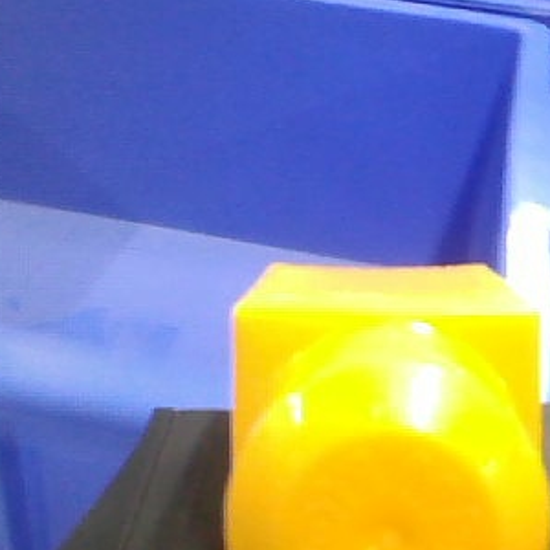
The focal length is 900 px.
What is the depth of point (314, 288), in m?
0.10
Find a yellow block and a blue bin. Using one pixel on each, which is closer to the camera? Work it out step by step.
Yellow block: at (389, 527), depth ≈ 7.6 cm
Blue bin: at (59, 151), depth ≈ 58.1 cm
Depths: 7.6 < 58.1
Closer: yellow block
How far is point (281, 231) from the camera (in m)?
0.58
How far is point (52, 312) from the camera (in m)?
0.51
